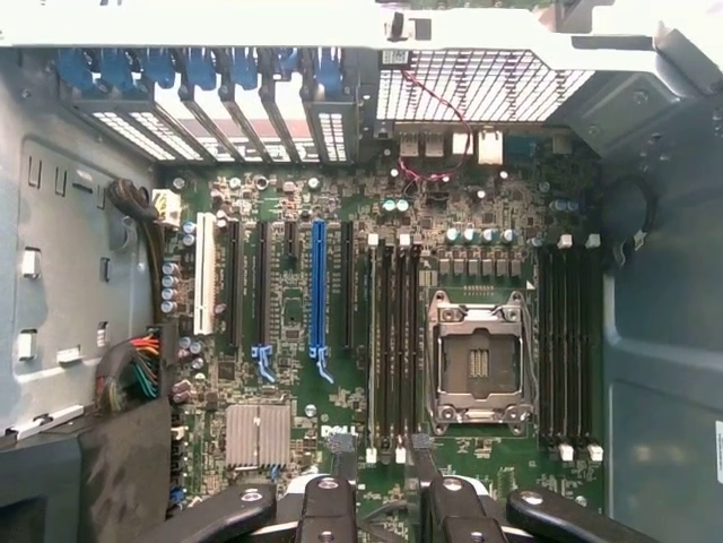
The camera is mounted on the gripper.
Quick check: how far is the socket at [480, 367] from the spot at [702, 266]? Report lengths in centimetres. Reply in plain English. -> Around 14.8 cm, point to point.
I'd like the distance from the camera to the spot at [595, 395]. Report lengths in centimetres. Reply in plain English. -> Looks like 32.2 cm.
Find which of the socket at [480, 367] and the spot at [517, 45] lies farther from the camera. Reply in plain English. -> The socket at [480, 367].
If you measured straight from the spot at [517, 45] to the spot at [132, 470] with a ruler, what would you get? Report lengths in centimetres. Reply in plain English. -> Estimated: 29.1 cm.
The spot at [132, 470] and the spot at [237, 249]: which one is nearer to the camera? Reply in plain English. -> It looks like the spot at [132, 470] is nearer.
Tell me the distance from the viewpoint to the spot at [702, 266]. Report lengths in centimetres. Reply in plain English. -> 23.5 cm, roughly.
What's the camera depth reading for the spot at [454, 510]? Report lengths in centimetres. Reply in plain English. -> 9.5 cm.
